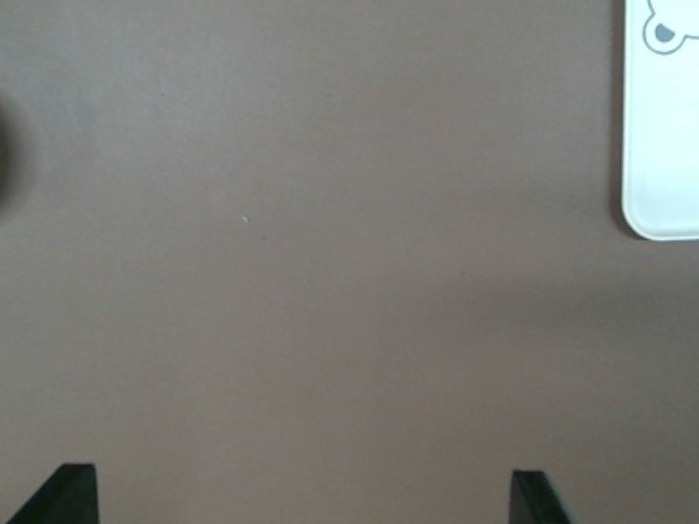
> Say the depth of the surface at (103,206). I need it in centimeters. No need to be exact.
About 61 cm
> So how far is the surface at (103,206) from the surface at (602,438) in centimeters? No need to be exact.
About 49 cm
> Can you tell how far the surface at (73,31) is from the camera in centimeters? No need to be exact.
About 58 cm
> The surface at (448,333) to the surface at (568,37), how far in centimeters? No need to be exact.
About 27 cm
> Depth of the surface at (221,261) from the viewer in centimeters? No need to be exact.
About 62 cm
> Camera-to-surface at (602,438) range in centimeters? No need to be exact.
About 64 cm
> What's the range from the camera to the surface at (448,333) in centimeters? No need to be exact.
About 62 cm
